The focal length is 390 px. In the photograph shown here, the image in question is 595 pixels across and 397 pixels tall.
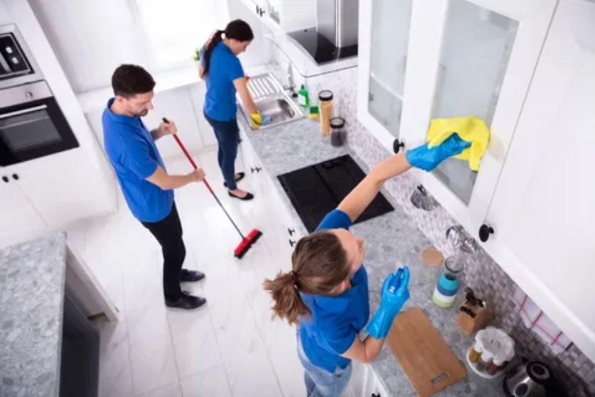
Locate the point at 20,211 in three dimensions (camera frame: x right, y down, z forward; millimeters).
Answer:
(-2306, 107, 3215)

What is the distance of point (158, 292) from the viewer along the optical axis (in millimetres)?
2842

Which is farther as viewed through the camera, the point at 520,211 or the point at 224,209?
the point at 224,209

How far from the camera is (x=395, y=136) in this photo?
1425 millimetres

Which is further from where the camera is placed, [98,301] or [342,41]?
[98,301]

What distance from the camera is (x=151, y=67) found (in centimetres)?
378

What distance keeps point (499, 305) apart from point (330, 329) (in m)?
0.76

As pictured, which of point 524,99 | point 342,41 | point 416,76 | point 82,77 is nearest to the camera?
point 524,99

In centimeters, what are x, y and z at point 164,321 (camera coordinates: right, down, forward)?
(-92, 85, 266)

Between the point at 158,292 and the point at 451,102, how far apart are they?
8.15 feet

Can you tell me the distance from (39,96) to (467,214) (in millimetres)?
3063

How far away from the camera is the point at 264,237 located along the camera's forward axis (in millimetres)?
3160

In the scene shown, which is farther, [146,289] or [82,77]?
[82,77]

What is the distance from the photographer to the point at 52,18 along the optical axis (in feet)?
10.6

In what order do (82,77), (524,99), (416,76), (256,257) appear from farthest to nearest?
(82,77) > (256,257) > (416,76) > (524,99)

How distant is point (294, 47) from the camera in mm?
2152

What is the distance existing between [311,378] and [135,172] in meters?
1.28

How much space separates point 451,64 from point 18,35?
288cm

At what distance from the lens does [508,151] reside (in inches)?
34.9

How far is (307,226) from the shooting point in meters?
2.03

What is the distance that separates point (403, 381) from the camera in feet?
4.72

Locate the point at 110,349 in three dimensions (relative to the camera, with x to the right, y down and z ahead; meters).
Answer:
(-1.23, 0.99, 2.54)

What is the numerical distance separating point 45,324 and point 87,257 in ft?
5.21
